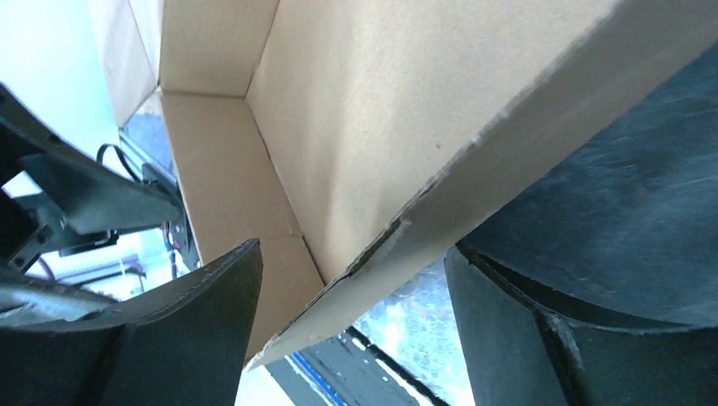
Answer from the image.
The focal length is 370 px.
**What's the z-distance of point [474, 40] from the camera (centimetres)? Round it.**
12 cm.

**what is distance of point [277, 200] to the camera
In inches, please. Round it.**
9 in.

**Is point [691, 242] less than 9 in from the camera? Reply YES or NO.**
YES.

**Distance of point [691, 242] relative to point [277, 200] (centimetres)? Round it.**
20 cm.

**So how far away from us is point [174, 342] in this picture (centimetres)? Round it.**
8 cm.

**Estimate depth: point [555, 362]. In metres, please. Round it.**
0.07 m.

